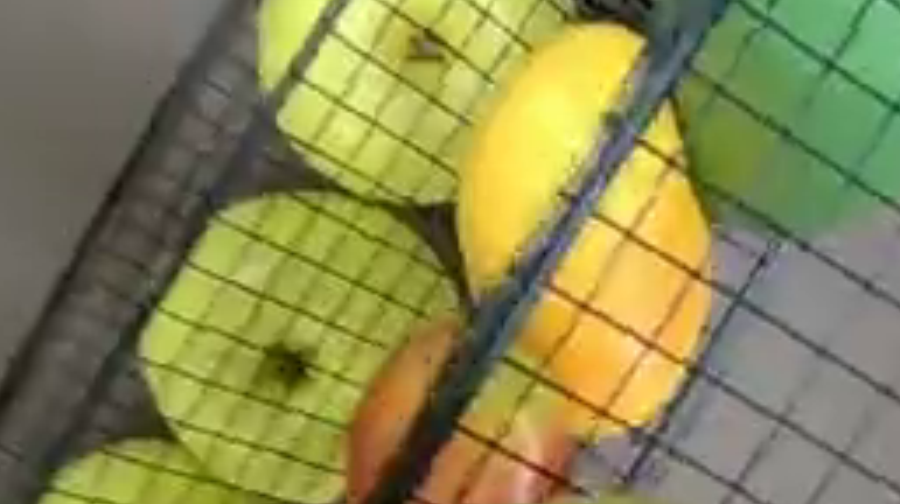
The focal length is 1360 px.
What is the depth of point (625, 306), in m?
0.351
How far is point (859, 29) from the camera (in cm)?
28.7
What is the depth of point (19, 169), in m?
0.522
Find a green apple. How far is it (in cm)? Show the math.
Pixel: (306, 288)
Edges: (208, 464), (367, 204)
Size in the image = √((367 − 208)² + (464 − 204)²) = 305 px
Physical size ≈ 10.3 cm
Depth = focal length × physical size ÷ size in the image = 1360 × 10.3 ÷ 305 = 45.9 cm
